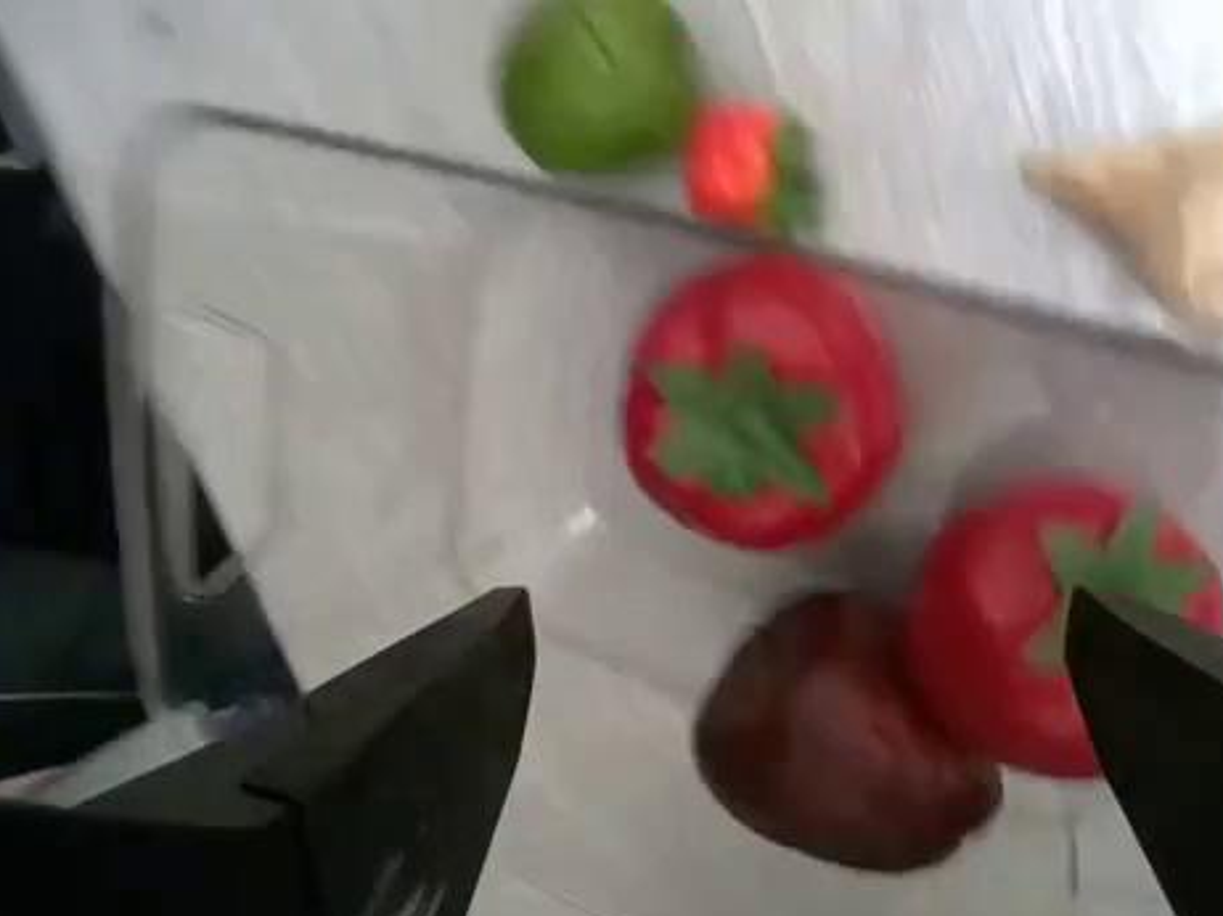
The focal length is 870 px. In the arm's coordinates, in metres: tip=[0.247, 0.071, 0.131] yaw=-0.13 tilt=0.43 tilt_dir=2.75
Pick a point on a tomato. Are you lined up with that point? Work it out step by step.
Tomato: at (814, 438)
Where the gripper would land: (973, 440)
Gap right in the image ≈ -0.022 m
Gap up in the image ≈ 0.010 m
Image right, in the arm's axes = (cos(yaw), sin(yaw)) = (cos(-0.13), sin(-0.13)) = (0.992, -0.130)
Image up, in the arm's axes = (-sin(yaw), cos(yaw)) = (0.130, 0.992)
Move = gap right × image right + gap up × image up = -0.022 × (0.992, -0.130) + 0.010 × (0.130, 0.992) = (-0.021, 0.013) m
New position = tip + move = (0.247, 0.071) + (-0.021, 0.013) = (0.226, 0.084) m
Length of the move = √((-0.021)² + 0.013²) = 0.025 m
Lined up (within 0.02 m)? 0.025 ≥ 0.02, so no
